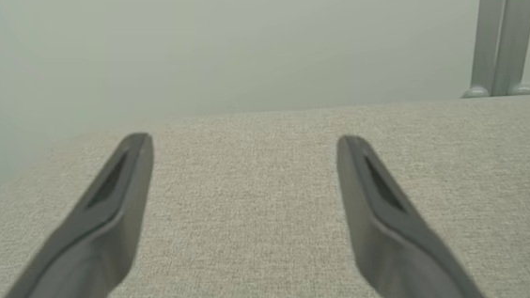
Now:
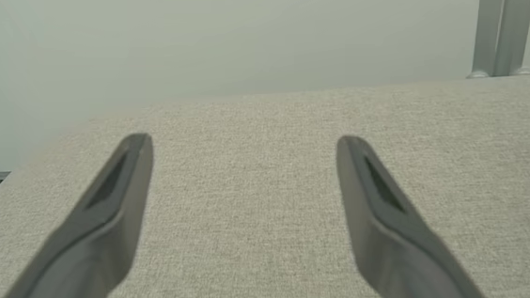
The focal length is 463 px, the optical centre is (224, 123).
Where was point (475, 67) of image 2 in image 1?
[472, 83]
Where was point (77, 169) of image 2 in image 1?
[58, 193]
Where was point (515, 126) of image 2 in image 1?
[516, 153]
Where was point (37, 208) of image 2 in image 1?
[13, 236]
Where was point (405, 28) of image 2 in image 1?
[402, 43]
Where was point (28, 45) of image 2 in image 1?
[18, 57]
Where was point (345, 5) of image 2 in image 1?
[340, 18]
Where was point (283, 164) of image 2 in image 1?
[272, 192]
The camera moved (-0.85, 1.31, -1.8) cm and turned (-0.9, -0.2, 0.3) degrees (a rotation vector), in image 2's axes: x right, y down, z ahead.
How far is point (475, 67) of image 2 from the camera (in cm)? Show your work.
Match in image 1: (472, 83)
Lens distortion: small
Without the rotation = (472, 83) rotated by (0.9, 0.2, -0.3) degrees = (474, 74)
Parallax in y = 74 - 67 = 7 px, too small to triangulate
Estimated depth ≈ 72.9 cm
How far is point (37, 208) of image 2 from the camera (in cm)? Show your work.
Match in image 1: (13, 236)
Lens distortion: small
Without the rotation = (13, 236) rotated by (0.9, 0.2, -0.3) degrees = (16, 229)
Parallax in x = 16 - 37 = -21 px
Pixels from centre = 16 - 224 = -208 px
Depth = (focal length * move right - pixels from centre * move ahead) / parallax = (463 * (-0.85) - (-208) * (-1.8)) / (-21) = (-393.55 - 374.4) / (-21) = -767.95 / (-21) = 36.6 cm
